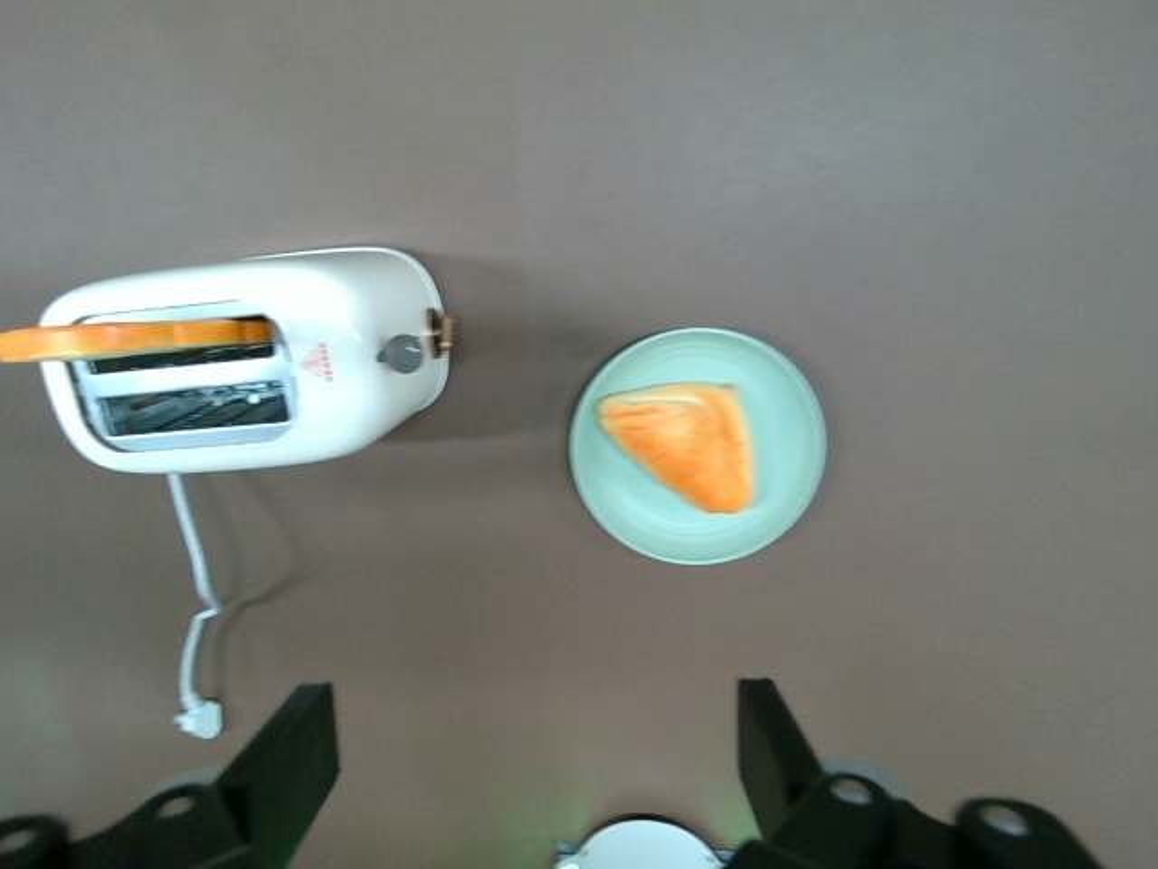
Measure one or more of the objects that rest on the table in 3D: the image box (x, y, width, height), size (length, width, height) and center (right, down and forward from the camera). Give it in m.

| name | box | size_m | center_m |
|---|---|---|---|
| light green plate | [570, 328, 257, 237] | [0.202, 0.196, 0.016] | [0.096, 0.013, 0.577] |

